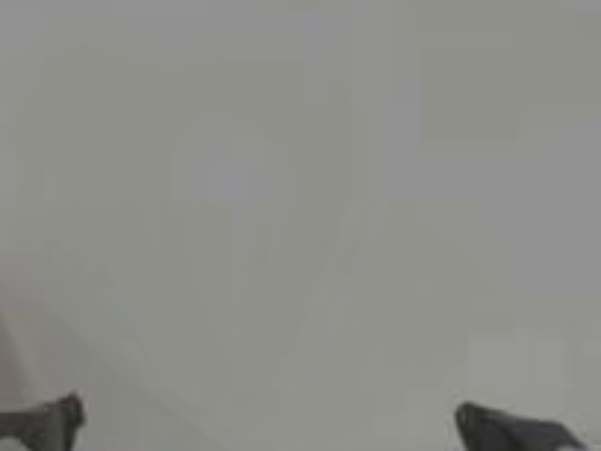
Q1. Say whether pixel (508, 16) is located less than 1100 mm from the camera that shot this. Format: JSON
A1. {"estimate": true}

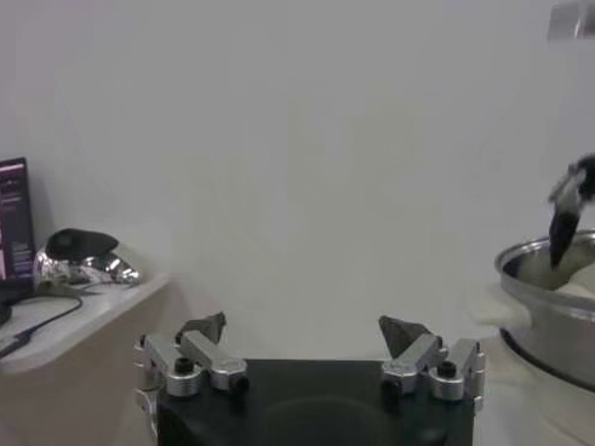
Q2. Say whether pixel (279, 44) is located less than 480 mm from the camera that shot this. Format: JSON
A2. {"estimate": false}

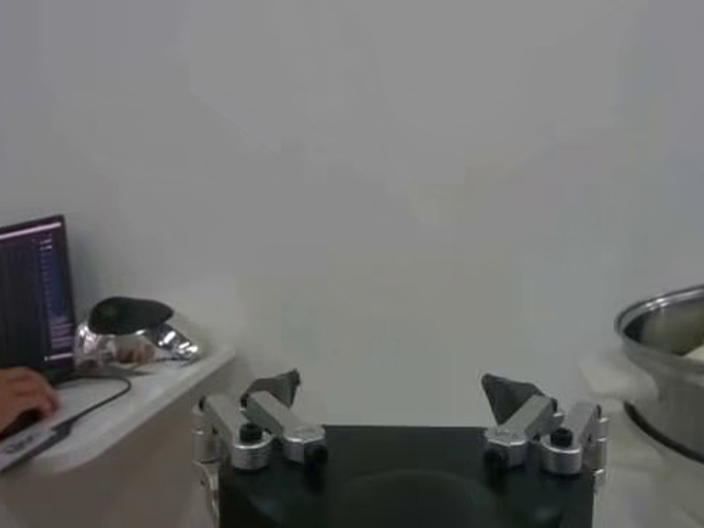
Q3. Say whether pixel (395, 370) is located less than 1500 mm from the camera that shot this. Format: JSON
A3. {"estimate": true}

